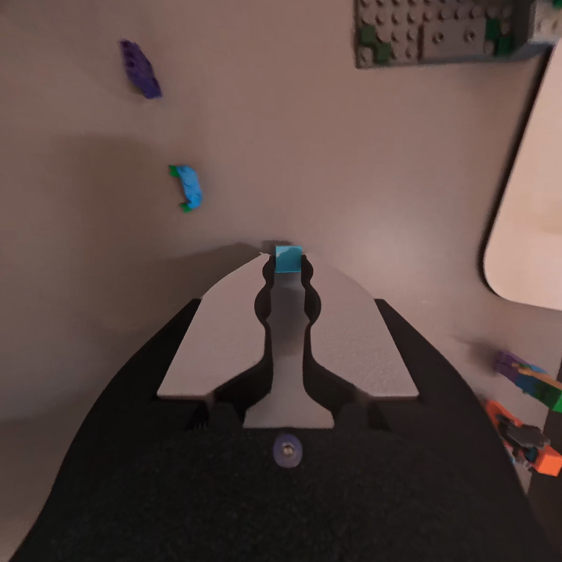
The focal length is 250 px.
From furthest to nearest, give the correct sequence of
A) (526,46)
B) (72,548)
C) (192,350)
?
(526,46), (192,350), (72,548)

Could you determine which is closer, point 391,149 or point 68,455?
point 68,455

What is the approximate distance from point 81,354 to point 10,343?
4.1 centimetres

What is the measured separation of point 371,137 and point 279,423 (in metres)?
0.194

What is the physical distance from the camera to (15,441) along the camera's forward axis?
17.9 cm

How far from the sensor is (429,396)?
0.206 feet

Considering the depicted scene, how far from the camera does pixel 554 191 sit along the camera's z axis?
0.144 m

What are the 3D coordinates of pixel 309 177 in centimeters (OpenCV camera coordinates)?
(1.7, -6.0, 14.4)

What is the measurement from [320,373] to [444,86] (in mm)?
168

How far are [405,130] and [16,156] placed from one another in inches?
8.41

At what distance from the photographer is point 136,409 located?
0.204 ft

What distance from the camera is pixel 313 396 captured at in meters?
0.077

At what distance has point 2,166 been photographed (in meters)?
0.138

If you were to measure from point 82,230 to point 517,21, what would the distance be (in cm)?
25.7

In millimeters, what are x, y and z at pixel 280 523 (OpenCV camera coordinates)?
(0, 39, 42)

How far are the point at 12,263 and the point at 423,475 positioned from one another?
0.214 metres

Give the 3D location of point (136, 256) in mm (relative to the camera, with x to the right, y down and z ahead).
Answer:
(-85, -15, 152)

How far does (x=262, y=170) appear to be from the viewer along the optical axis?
0.142 metres

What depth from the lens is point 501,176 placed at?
14.6cm

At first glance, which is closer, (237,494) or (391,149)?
(237,494)

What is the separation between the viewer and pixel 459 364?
175mm

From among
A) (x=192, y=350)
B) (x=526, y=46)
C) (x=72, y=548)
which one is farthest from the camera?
(x=526, y=46)

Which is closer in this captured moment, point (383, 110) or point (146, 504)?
point (146, 504)
